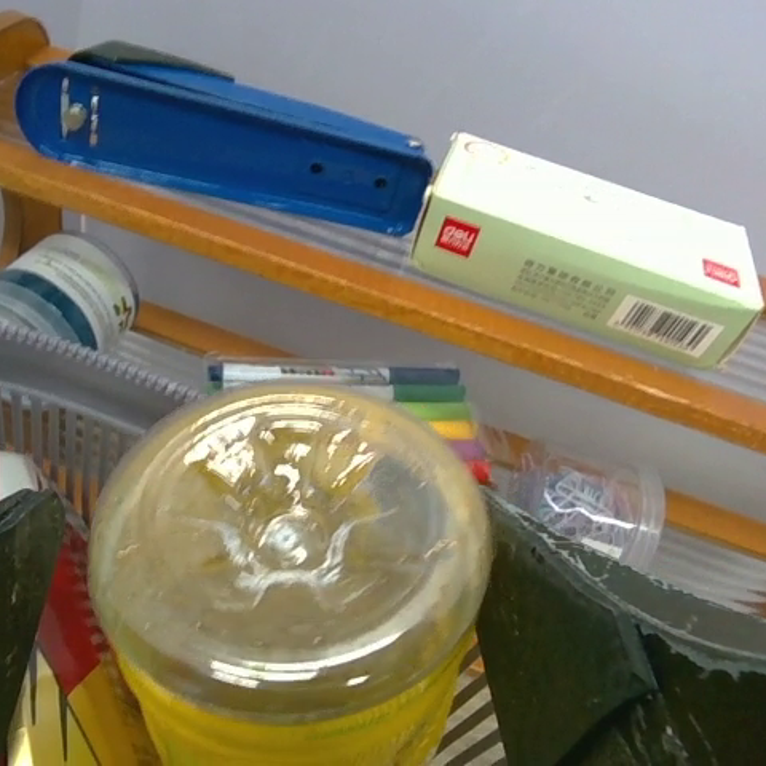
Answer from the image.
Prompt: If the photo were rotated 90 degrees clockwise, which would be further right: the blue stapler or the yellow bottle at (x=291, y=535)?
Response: the blue stapler

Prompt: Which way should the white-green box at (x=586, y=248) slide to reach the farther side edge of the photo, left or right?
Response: left

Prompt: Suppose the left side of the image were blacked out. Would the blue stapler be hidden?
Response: yes

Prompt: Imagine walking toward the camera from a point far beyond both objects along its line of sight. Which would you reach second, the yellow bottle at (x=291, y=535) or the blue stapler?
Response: the yellow bottle

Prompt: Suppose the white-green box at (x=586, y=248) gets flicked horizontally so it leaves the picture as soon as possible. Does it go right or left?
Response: right

